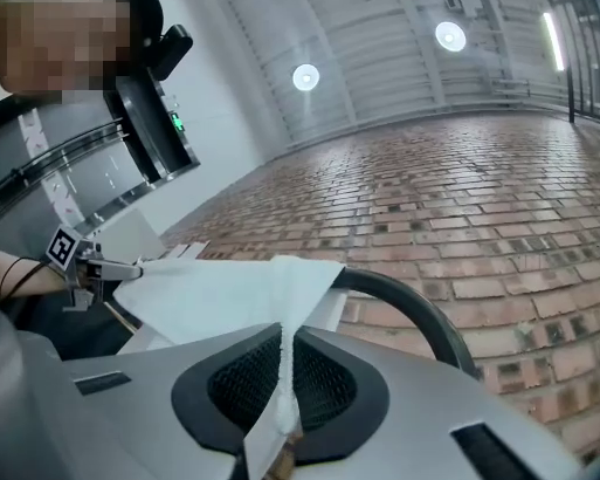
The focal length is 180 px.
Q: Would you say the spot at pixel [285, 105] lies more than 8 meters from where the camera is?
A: no
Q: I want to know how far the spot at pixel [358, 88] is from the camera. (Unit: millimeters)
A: 2931 millimeters
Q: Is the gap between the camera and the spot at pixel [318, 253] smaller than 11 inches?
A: no
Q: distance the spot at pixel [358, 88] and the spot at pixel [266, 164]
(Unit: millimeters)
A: 2607 millimeters
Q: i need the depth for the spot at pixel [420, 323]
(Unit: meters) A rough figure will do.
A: 0.12 meters
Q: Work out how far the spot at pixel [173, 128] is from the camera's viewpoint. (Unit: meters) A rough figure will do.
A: 1.88 meters
